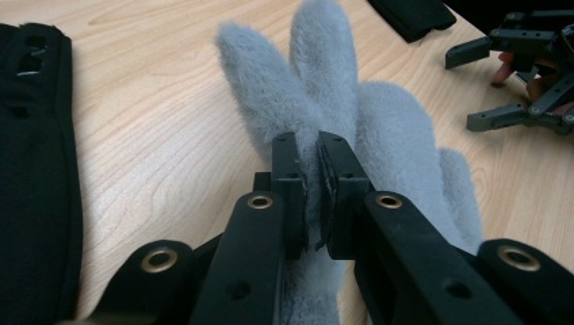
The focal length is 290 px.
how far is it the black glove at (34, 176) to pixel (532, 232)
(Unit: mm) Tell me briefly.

Somewhere around 346 mm.

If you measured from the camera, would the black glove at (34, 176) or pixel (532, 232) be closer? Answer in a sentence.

It looks like the black glove at (34, 176) is nearer.

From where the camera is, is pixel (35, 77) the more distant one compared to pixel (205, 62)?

no

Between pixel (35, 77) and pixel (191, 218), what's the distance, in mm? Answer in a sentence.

It comes to 119 mm.

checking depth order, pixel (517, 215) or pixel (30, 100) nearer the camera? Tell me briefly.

pixel (30, 100)

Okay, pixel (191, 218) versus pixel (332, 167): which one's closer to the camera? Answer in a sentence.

Pixel (332, 167) is the nearer one.

